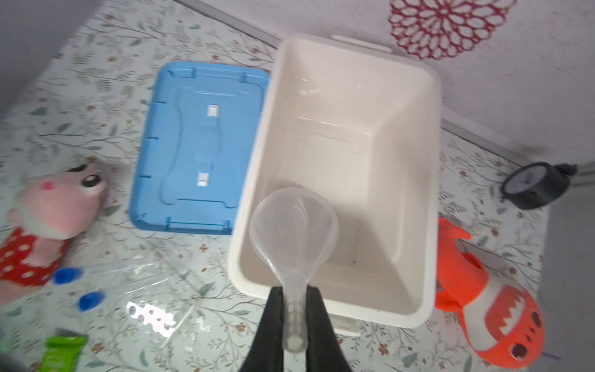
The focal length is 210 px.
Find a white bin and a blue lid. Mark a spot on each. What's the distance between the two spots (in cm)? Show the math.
White bin: at (348, 137), depth ≈ 45.1 cm
Blue lid: at (205, 109), depth ≈ 44.0 cm
Gap across the image ≈ 31.0 cm
Depth gap = 45.1 − 44.0 = 1.1 cm
Total distance = √(gap across the image² + depth gap²) = √(31.0² + 1.1²) = 31.0 cm
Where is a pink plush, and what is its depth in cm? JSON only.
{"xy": [54, 212], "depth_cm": 30.8}
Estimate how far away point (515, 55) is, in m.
0.346
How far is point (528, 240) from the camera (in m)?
0.438
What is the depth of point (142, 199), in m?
0.394
